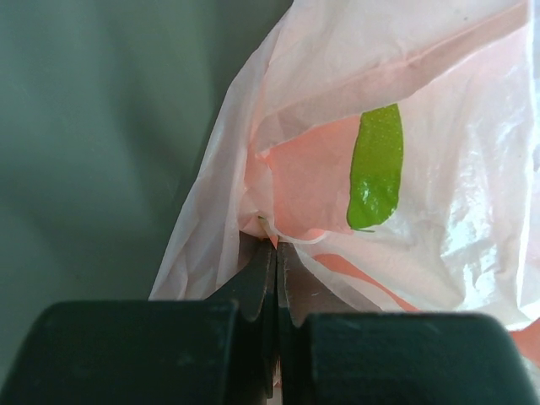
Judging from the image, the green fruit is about 56 mm long.
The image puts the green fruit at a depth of 156 mm.
